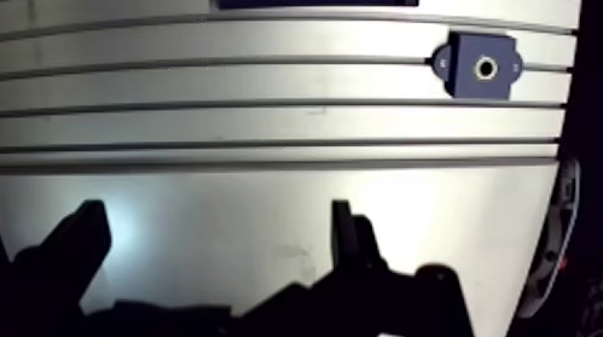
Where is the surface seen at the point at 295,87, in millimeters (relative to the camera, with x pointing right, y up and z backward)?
(-7, 91, -517)

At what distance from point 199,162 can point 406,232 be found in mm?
280

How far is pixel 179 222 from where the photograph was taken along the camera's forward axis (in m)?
0.574

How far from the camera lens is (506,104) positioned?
542mm

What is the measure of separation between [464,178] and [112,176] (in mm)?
442

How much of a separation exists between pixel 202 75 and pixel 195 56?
2.4cm

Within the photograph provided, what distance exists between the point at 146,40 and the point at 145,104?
0.077m

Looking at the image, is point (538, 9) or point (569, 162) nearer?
point (538, 9)

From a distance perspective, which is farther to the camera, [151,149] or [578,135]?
[578,135]

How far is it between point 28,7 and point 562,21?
65.0cm

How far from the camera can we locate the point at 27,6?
0.451 metres

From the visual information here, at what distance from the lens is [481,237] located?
0.612 metres

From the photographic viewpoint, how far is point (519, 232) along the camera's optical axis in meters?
0.612

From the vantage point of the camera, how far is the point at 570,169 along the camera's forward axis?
22.61 inches

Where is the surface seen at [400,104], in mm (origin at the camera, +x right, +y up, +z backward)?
(117, 75, -535)

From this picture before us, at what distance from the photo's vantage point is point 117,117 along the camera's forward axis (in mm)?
519

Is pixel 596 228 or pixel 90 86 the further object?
pixel 596 228

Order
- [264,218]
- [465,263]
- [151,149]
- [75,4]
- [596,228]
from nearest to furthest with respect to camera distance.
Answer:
[75,4], [151,149], [264,218], [465,263], [596,228]

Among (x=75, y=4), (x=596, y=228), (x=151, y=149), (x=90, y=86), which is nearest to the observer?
(x=75, y=4)

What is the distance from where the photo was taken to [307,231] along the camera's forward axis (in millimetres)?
590

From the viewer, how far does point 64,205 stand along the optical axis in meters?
0.553

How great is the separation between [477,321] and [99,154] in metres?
0.618

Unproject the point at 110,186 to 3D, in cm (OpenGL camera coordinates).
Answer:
(-23.8, -2.3, -54.4)
